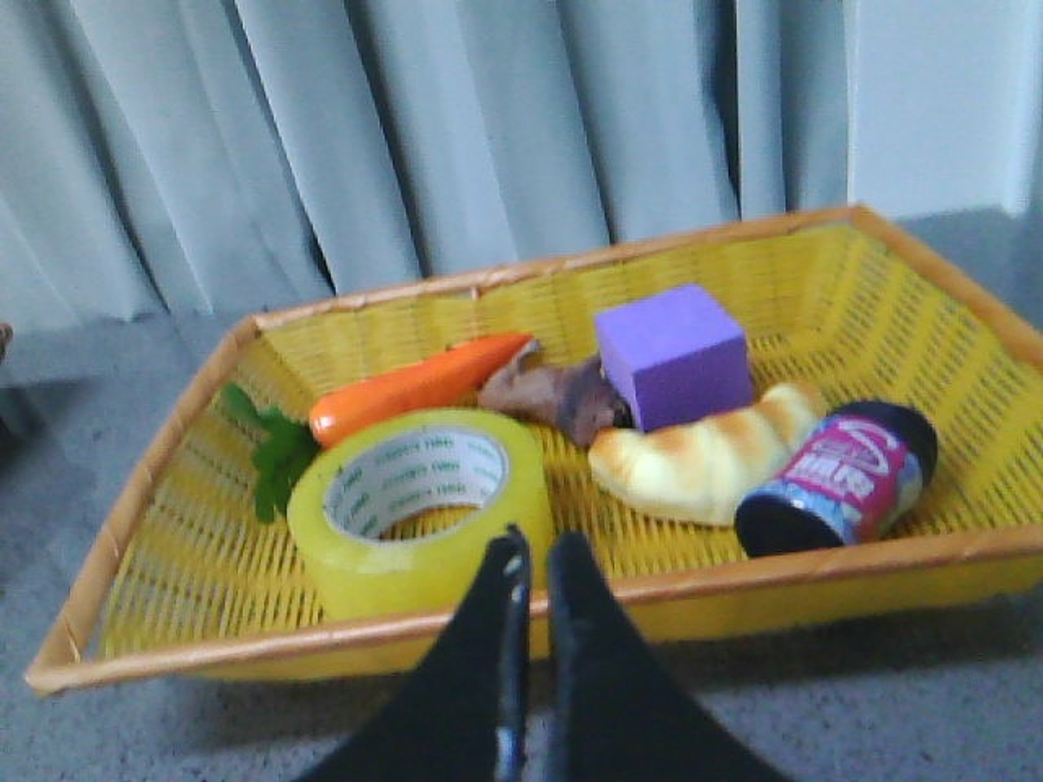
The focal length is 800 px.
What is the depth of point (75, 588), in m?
0.310
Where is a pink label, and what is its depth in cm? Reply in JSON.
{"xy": [838, 478], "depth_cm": 29.3}
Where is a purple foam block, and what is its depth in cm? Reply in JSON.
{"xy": [668, 355], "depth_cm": 37.6}
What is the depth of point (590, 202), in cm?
63.9
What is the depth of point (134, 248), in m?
0.699
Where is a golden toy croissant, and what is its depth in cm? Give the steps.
Position in the image: (709, 463)
Endpoints: (702, 419), (731, 525)
Apparent size = sqrt((731 - 702)^2 + (525 - 419)^2) = 110 px
Physical size ≈ 4.7 cm
Distance from the camera = focal length * physical size / apparent size = 800 * 4.7 / 110 = 34.2 cm
